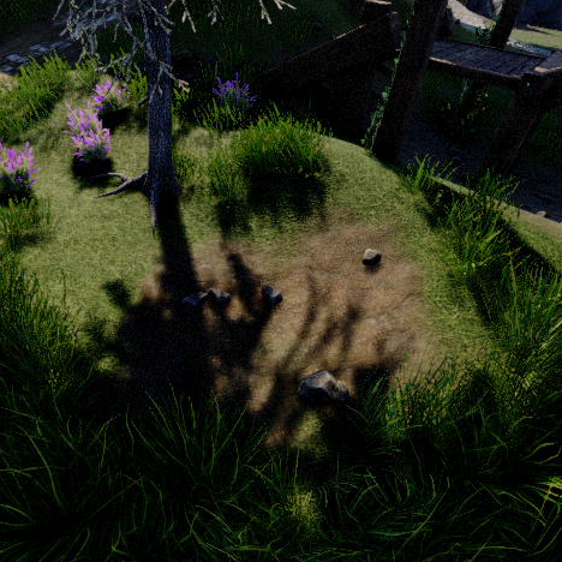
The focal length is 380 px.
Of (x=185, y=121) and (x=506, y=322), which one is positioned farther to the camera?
(x=185, y=121)

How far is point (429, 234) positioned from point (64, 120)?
6.50m

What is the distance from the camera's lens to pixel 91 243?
459 centimetres

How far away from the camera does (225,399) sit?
3.03 meters

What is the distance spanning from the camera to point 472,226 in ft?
14.5

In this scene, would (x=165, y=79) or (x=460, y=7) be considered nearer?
(x=165, y=79)

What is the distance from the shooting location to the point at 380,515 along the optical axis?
2203 millimetres

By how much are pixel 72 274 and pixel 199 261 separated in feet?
4.52

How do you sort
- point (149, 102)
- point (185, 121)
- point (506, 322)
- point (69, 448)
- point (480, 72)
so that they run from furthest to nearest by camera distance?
point (185, 121) > point (480, 72) > point (149, 102) > point (506, 322) > point (69, 448)

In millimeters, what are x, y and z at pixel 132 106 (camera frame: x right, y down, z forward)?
(-2761, -3250, 6992)

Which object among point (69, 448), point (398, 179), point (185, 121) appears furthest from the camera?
point (185, 121)

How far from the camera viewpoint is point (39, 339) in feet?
9.59

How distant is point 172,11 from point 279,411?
10.9 meters

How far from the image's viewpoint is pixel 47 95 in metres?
7.18

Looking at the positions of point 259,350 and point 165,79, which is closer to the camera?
point 259,350

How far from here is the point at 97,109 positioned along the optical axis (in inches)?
247

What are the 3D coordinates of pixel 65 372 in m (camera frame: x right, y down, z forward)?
(-1.57, 0.67, 2.77)

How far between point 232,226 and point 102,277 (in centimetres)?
168

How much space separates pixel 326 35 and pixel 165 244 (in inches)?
372

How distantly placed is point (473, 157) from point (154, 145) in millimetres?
7841

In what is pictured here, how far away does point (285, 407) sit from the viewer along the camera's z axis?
301 cm

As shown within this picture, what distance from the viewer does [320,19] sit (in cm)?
1116

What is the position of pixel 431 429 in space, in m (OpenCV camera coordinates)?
(1.06, 1.04, 2.77)
